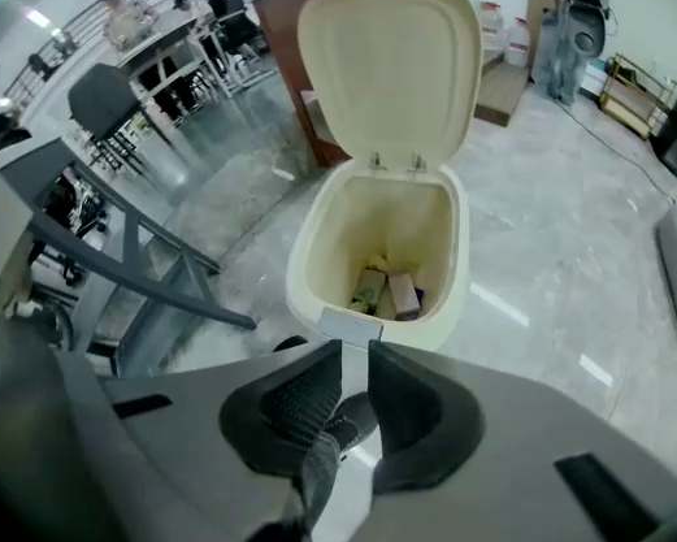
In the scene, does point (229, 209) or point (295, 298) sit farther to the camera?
point (229, 209)

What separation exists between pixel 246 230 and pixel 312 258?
724 millimetres

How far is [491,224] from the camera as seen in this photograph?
579 mm

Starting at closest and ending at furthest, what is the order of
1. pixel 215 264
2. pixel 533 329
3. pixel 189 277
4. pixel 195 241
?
pixel 533 329 → pixel 189 277 → pixel 195 241 → pixel 215 264

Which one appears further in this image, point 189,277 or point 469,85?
point 189,277

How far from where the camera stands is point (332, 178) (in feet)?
0.925

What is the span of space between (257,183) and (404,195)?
0.684m

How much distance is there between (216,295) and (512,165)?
4.753 feet

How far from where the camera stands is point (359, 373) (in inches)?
21.82

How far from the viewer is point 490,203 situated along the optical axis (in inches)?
23.78

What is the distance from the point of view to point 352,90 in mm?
180

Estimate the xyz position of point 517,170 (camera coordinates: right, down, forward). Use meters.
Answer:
(0.804, -0.436, 0.610)

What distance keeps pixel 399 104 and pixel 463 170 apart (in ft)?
2.385

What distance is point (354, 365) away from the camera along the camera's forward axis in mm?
566

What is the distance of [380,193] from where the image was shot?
31.0 cm

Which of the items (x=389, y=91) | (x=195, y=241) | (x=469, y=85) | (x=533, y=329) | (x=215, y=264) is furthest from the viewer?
(x=215, y=264)

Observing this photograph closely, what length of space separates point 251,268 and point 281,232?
19.4cm

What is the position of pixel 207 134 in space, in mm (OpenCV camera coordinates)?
(-792, -771, 893)

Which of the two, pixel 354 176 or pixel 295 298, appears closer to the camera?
pixel 295 298

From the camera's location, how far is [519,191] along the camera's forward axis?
58.0cm

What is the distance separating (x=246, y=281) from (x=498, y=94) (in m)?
1.782

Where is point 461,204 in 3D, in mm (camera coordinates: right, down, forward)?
(151, -80, 206)

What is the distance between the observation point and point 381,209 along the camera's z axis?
0.350 meters
